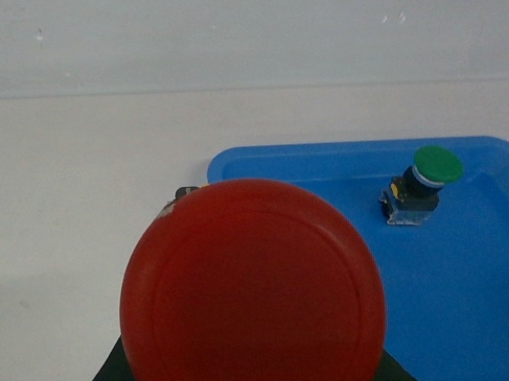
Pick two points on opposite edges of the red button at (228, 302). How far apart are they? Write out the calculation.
Real span: about 3.9 cm
Edges: (120, 302), (385, 302)
Span in pixels = 385 - 120 = 265 px
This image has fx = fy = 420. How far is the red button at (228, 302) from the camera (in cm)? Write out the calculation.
Depth = focal length * real span / span in pixels = 420 * 3.9 / 265 = 6.2 cm
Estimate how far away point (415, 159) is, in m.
0.341
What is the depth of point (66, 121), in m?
0.461
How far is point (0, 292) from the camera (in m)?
0.335
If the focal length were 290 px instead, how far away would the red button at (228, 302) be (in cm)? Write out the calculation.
Depth = focal length * real span / span in pixels = 290 * 3.9 / 265 = 4.3 cm
